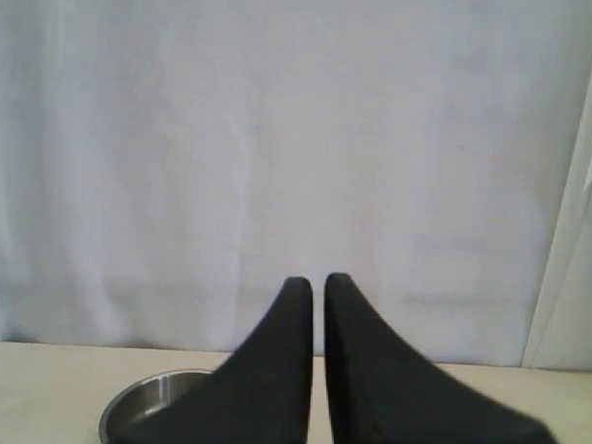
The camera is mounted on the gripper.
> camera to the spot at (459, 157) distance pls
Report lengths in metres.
approx. 0.694 m
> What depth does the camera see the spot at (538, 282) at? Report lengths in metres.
approx. 0.745 m
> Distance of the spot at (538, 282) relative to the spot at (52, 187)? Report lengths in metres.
approx. 0.764 m
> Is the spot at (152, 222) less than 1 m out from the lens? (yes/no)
yes
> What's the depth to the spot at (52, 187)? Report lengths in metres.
approx. 0.756 m
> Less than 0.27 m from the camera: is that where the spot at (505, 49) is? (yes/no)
no
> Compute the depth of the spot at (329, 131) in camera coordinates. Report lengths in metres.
approx. 0.695 m
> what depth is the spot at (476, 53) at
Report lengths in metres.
approx. 0.646 m
